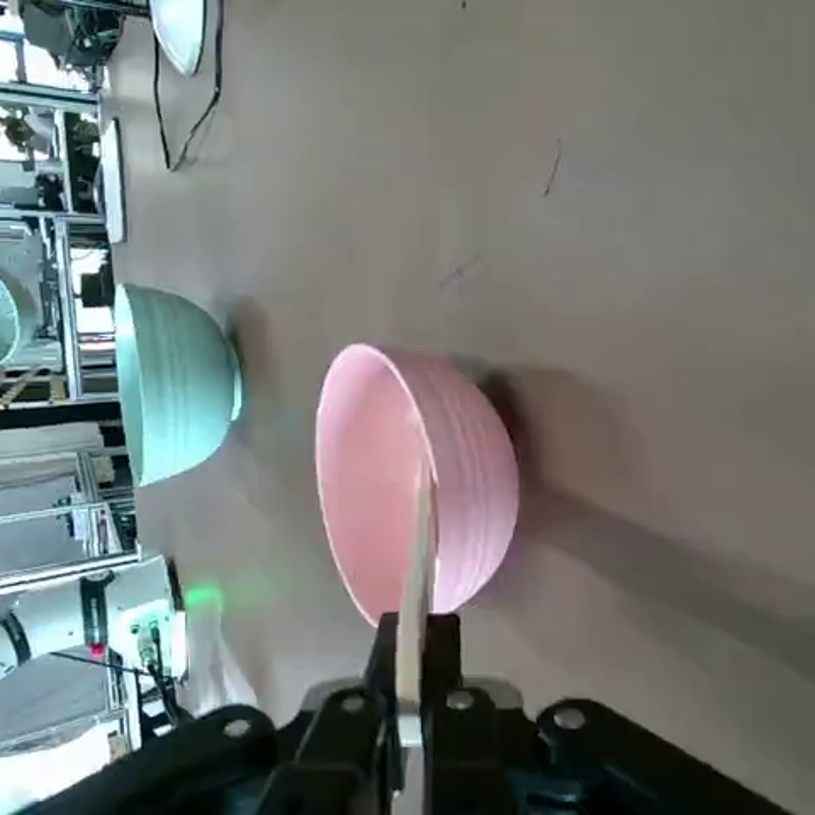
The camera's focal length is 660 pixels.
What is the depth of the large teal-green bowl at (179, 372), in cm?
62.3
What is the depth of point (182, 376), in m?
0.579
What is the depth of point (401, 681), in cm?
12.0
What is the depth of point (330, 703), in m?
0.107
